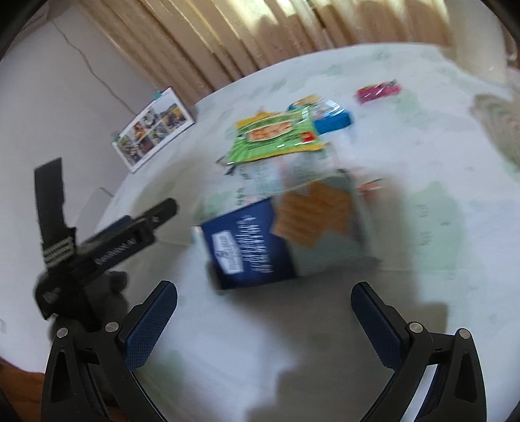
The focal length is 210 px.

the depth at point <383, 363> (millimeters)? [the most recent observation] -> around 57 millimetres
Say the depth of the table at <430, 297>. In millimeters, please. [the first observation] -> around 79 millimetres
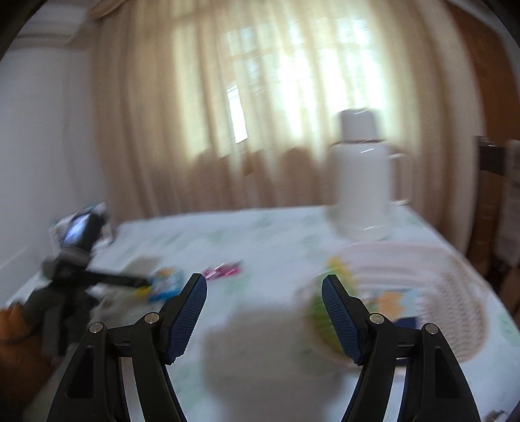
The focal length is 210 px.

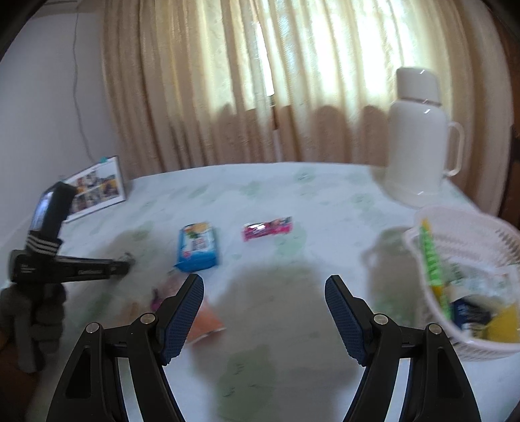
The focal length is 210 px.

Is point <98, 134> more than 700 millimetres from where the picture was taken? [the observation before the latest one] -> yes
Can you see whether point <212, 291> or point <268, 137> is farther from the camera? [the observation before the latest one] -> point <268, 137>
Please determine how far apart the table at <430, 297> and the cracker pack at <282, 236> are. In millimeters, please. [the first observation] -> around 98 millimetres
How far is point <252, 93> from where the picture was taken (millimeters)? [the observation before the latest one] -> around 809 millimetres
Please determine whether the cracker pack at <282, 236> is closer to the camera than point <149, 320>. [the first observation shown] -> no
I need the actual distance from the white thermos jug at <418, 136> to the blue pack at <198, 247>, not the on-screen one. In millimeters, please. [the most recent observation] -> around 368 millimetres
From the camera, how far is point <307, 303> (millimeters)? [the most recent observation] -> around 176 millimetres
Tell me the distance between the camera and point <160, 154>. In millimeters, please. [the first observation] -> around 527 millimetres
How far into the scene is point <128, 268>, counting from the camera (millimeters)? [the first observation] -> around 259 millimetres
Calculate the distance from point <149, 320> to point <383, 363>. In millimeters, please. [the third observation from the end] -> around 104 millimetres
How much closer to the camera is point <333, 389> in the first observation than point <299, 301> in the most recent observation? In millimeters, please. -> 104 millimetres
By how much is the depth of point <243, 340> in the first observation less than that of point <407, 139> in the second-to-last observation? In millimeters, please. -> 622 millimetres
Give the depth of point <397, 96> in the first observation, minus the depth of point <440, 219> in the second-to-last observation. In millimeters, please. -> -644 millimetres
